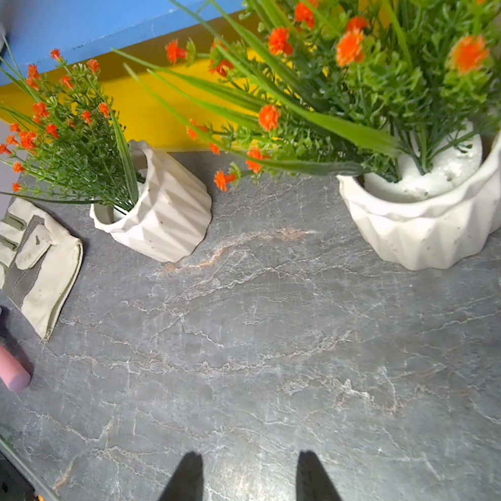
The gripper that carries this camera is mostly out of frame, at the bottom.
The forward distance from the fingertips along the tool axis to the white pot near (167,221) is 22.6 cm.
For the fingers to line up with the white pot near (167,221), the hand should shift 7.1 cm to the left.
